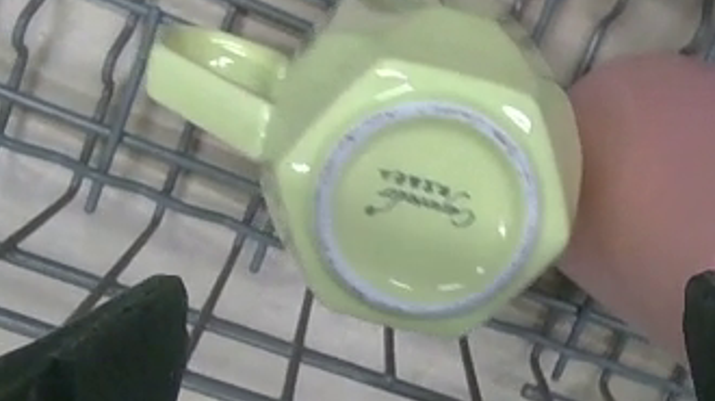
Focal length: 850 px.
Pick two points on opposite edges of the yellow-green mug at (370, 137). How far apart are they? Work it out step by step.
True span ≈ 7.1 cm
Opposite edges: (273, 219), (510, 20)
Span in the image = sqrt((510 - 273)^2 + (219 - 20)^2) = 309 px
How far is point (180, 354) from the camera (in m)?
0.147
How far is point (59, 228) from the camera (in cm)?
29.9
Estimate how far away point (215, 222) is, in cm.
29.5
